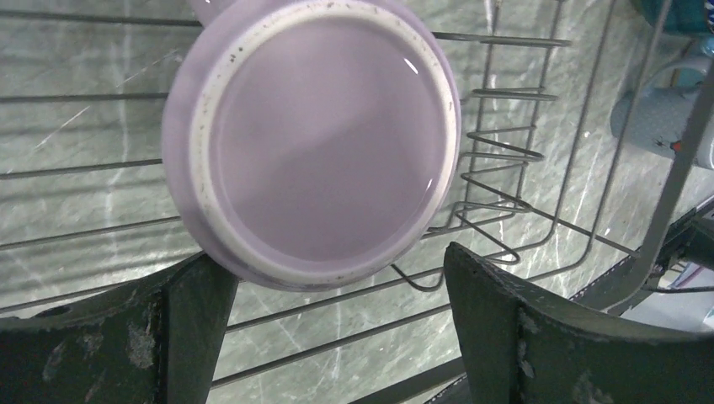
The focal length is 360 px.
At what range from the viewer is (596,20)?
0.30 metres

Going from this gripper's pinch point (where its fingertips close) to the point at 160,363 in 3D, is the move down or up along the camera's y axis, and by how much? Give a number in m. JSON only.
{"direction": "down", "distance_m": 0.022}

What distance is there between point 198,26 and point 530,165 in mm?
288

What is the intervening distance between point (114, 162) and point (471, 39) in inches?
9.13

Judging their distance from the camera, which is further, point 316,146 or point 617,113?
point 617,113

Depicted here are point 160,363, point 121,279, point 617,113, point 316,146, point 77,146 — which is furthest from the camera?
point 617,113

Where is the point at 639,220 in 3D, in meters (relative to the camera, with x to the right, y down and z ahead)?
(0.375, 0.022, 0.476)

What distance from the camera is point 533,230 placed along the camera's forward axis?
0.37 meters

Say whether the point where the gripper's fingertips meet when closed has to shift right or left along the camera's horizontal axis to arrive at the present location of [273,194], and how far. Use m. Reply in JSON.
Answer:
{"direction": "left", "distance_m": 0.018}

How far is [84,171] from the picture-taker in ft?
0.58

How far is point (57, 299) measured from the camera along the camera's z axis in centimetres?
19.1

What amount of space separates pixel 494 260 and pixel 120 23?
33.9 centimetres

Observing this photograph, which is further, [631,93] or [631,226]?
[631,226]

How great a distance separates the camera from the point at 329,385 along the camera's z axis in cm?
31.6

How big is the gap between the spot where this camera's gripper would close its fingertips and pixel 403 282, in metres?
0.17

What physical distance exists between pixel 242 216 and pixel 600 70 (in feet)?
1.20

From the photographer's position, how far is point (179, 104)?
0.298 ft

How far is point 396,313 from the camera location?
0.32m

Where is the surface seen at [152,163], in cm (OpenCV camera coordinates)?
(-10.6, -2.1, 18.9)

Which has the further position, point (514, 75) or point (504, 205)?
point (504, 205)

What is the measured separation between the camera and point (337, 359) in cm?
30.8

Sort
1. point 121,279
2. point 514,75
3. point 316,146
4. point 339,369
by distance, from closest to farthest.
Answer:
point 316,146 < point 121,279 < point 514,75 < point 339,369

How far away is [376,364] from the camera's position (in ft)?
1.10

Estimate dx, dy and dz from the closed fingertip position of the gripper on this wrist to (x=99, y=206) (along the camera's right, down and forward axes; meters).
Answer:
(-0.126, -0.016, 0.036)

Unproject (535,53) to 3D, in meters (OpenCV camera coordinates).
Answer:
(0.142, -0.119, 0.285)

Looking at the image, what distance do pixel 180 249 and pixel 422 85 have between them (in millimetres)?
170

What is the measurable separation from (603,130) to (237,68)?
1.292ft
